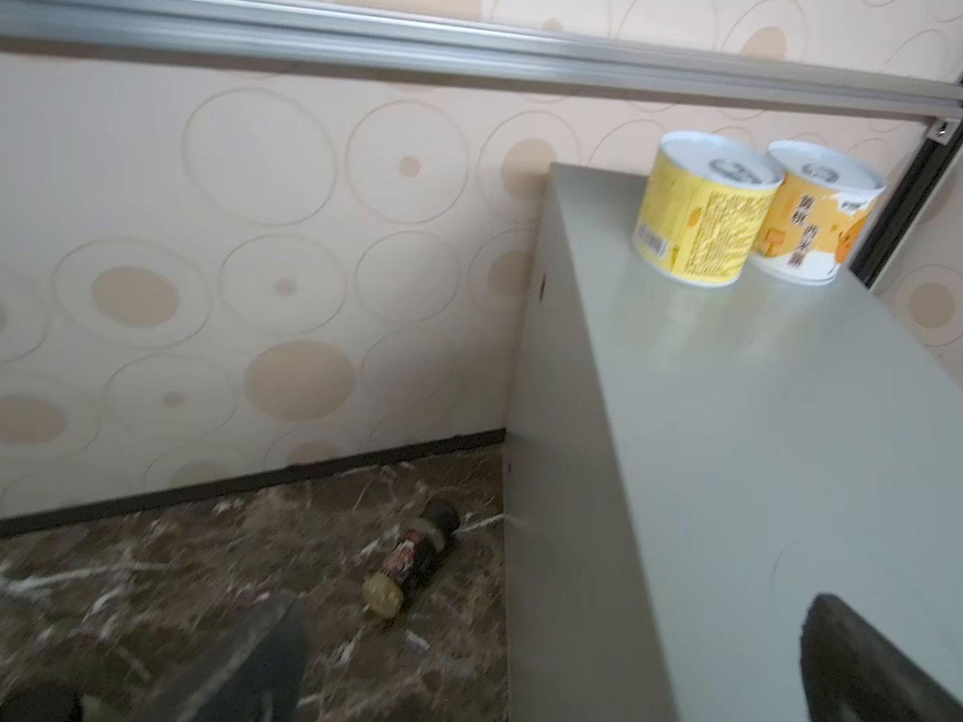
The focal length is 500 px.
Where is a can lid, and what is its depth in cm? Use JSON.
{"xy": [715, 157], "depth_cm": 30.2}
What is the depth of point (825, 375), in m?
0.26
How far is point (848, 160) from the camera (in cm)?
34.1
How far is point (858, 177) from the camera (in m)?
0.32
